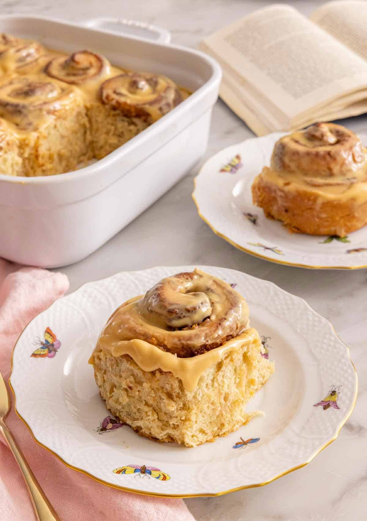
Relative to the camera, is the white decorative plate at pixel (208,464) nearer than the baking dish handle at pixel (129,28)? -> Yes
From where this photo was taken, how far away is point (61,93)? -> 820 millimetres
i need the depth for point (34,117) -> 785 millimetres
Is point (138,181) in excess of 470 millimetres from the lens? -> Yes
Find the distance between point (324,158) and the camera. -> 726 millimetres
